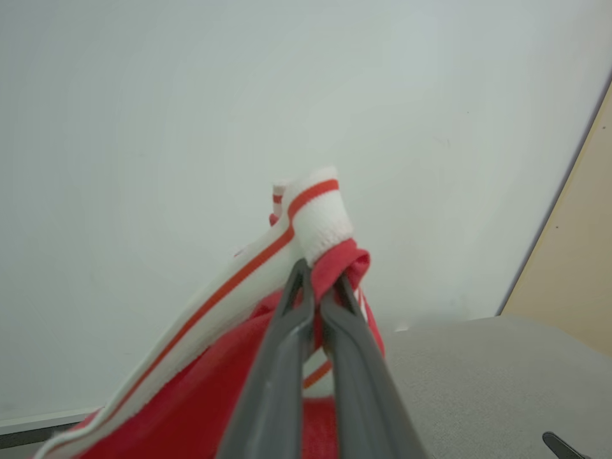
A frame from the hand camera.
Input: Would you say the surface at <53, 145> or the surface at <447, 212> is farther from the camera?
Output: The surface at <447, 212>
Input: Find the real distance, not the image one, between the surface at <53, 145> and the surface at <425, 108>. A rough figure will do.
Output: 84 cm
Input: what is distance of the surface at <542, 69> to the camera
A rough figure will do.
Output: 109 cm
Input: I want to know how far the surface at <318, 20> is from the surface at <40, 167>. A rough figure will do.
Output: 56 cm
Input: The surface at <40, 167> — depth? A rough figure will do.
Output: 47 cm
